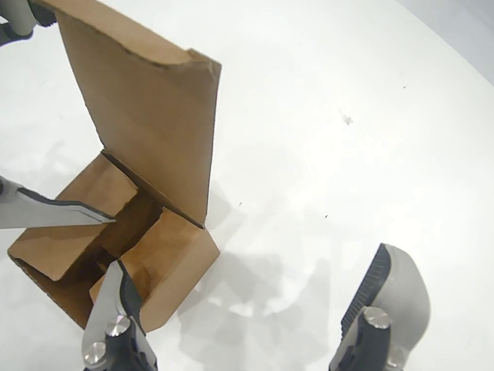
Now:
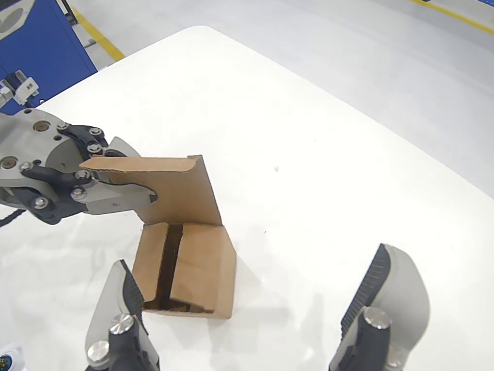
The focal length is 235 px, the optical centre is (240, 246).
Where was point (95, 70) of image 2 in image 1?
out of view
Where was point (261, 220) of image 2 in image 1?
[321, 198]
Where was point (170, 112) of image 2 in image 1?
[193, 11]
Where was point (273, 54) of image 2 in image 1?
out of view
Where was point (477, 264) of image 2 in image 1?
out of view
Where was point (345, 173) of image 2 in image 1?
[445, 144]
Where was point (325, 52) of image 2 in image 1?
out of view
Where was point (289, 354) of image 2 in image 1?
out of view
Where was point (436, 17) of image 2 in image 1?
out of view
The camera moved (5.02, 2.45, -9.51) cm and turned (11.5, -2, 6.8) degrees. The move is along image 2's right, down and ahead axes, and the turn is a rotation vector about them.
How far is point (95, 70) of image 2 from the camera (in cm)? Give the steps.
In image 1: out of view, so can't triangulate
Depth by eye ~ 102.9 cm
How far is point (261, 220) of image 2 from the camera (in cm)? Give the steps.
In image 1: (321, 198)
Lens distortion: small
Without the rotation = (321, 198) rotated by (-11.5, 2, -6.8) degrees = (325, 236)
Parallax in x = 325 - 261 = 64 px
Pixels from centre = 325 - 240 = 85 px
Depth = (focal length * move right - pixels from centre * move ahead) / parallax = (235 * 5.02 - 85 * (-9.51)) / 64 = (1179.7 - (-808.35)) / 64 = 1988.05 / 64 = 31.1 cm
